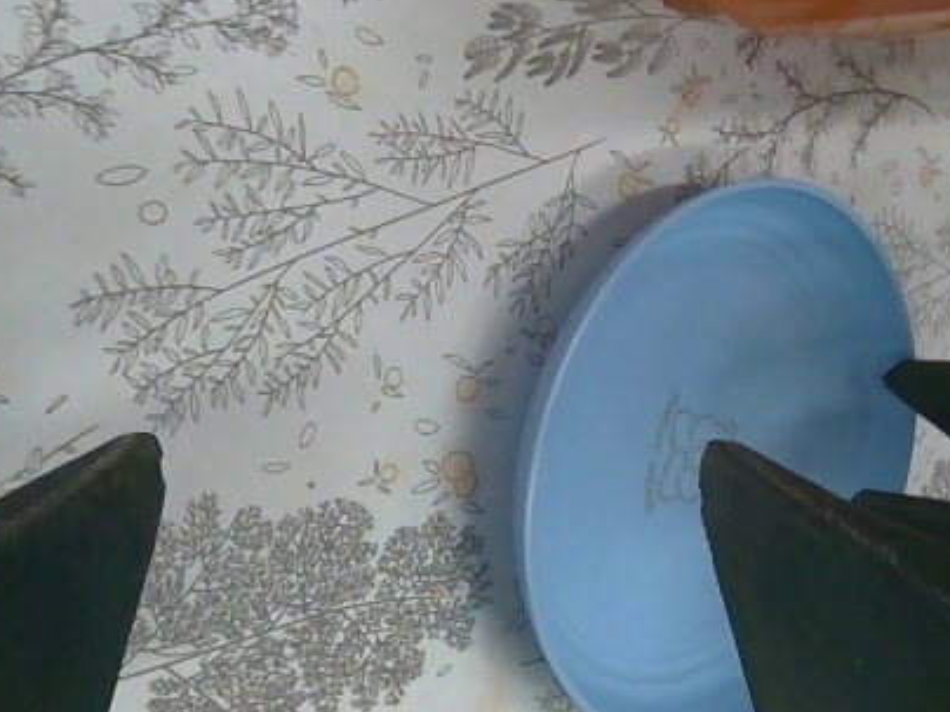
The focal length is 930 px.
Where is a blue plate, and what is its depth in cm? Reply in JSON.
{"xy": [751, 320], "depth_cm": 34.6}
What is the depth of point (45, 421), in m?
0.216
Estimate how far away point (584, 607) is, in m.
0.315
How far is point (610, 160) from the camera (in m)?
0.298
